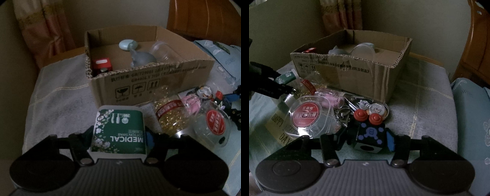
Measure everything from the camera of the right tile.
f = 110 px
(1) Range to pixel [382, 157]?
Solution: 140 millimeters.
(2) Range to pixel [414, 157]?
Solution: 135 millimeters.
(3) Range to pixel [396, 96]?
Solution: 217 millimeters.
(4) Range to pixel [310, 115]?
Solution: 141 millimeters.
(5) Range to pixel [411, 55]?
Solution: 356 millimeters.
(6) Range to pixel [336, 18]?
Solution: 501 millimeters.
